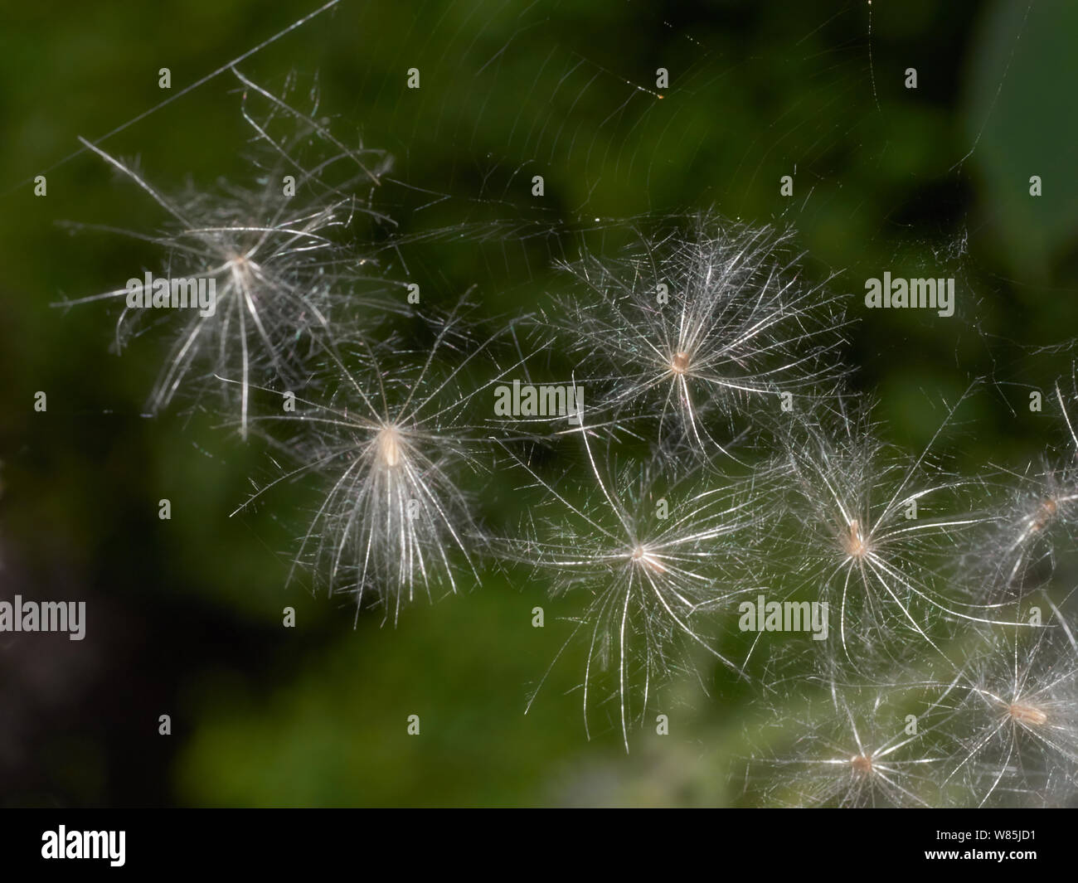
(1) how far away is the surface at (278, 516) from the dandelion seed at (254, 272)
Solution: 0.017 m
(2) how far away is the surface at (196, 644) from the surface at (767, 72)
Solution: 0.059 m
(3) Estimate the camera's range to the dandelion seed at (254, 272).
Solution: 0.054 m
